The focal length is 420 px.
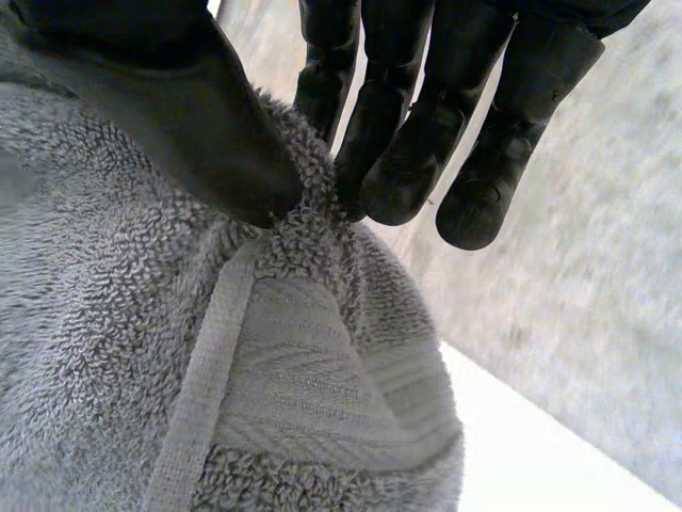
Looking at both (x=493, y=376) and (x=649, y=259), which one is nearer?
(x=649, y=259)

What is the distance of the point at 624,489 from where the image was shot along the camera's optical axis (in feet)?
1.580

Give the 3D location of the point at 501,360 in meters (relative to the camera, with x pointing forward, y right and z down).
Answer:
(0.592, 0.232, 0.152)

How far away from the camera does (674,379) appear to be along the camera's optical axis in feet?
1.585

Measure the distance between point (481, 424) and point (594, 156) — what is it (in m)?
0.351

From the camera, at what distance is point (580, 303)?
532mm

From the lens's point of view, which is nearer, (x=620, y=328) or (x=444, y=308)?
(x=620, y=328)

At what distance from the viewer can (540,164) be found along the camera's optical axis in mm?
545

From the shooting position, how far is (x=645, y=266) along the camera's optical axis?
1.608 ft

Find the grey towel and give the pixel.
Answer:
[129,321]

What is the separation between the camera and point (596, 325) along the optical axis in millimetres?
523

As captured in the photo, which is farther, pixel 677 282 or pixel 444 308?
pixel 444 308

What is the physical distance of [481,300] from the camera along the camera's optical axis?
0.602m

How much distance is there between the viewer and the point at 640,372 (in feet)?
1.640

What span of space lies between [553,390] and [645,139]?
332 mm

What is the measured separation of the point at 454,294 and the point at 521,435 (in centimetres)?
20.6

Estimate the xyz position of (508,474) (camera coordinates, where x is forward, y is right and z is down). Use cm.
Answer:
(42.5, 17.5, 22.6)

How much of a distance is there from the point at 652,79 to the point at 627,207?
146mm
